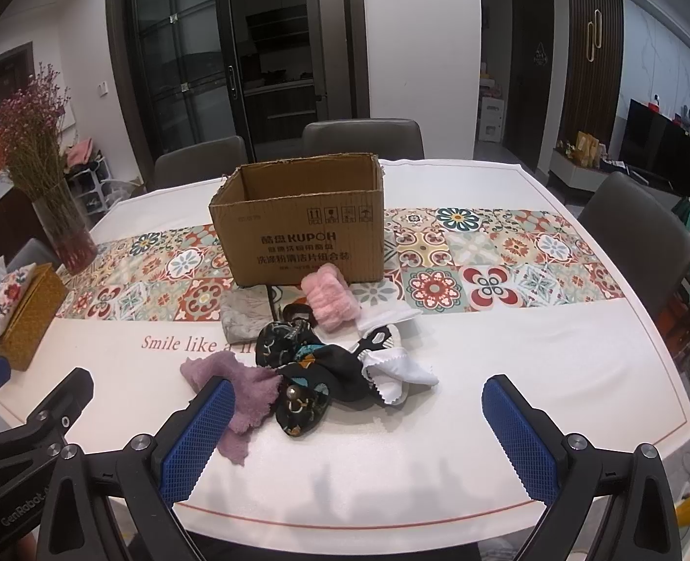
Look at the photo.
- white cloth position in the image: 398,374
- purple cloth visible: True.
- measured depth of point 283,420: 295 millimeters.
- open cardboard box (x, y): 305,232
- grey pouch pixel: 244,312
